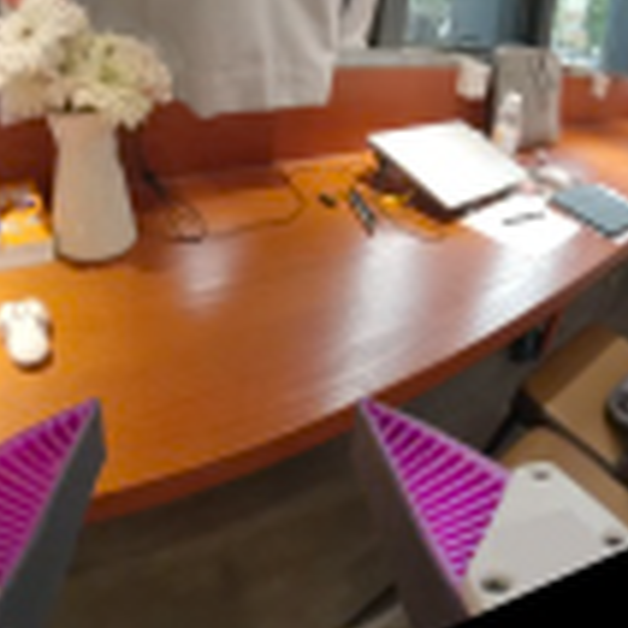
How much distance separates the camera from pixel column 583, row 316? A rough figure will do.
2105 mm, roughly.
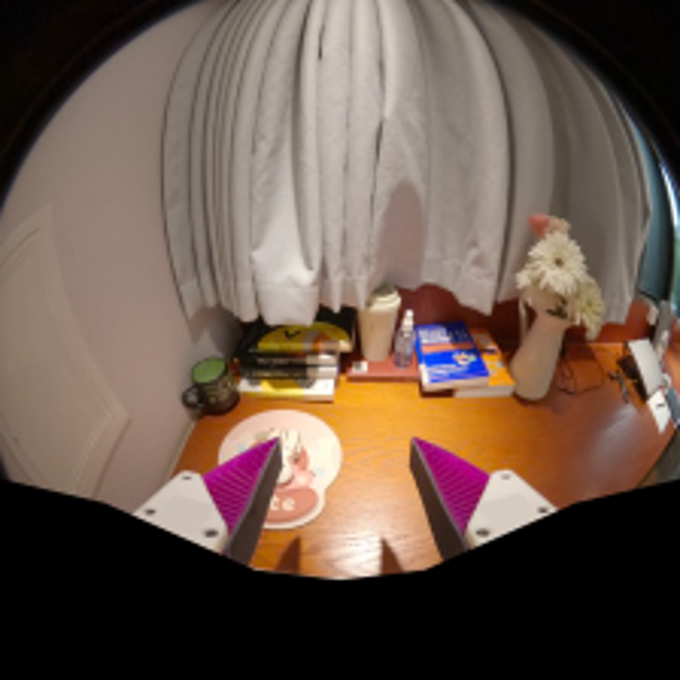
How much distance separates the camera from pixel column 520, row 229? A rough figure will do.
404 mm, roughly.
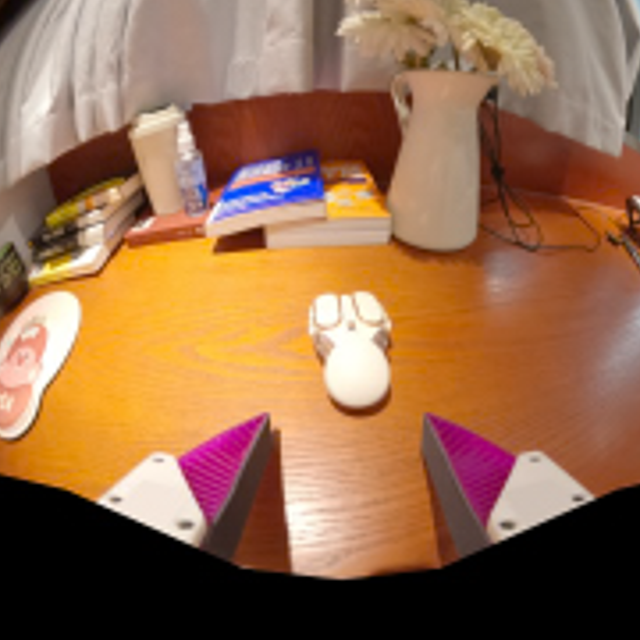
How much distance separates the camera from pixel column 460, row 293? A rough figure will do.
301 mm, roughly.
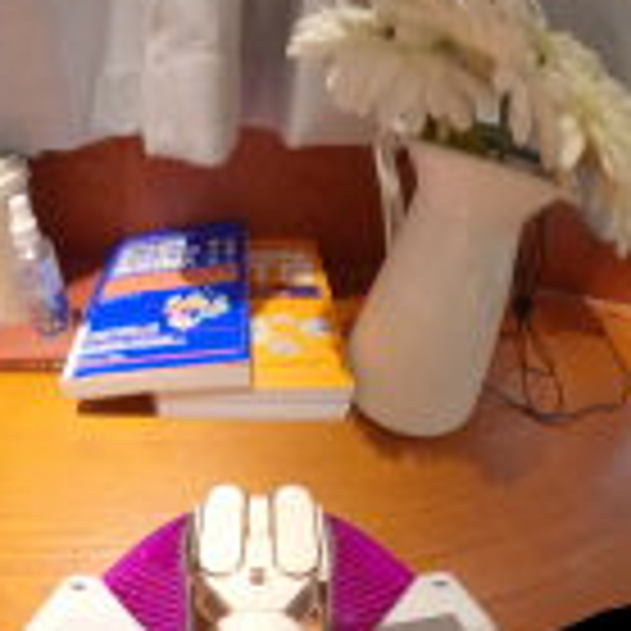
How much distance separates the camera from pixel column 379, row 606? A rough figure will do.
83 mm, roughly.
